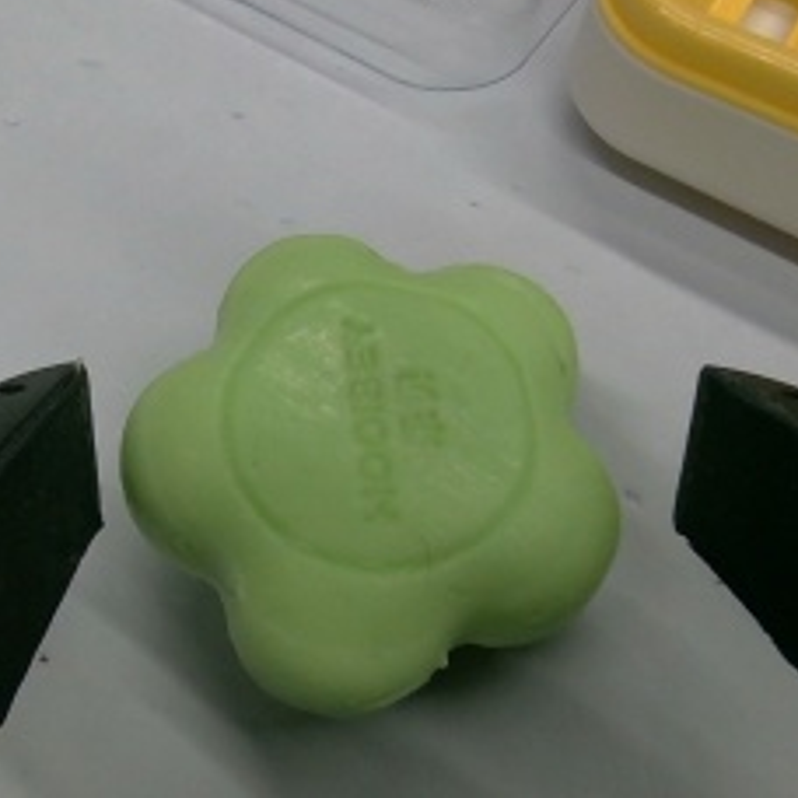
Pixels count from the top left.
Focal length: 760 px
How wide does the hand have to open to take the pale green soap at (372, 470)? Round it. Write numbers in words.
Six centimetres.
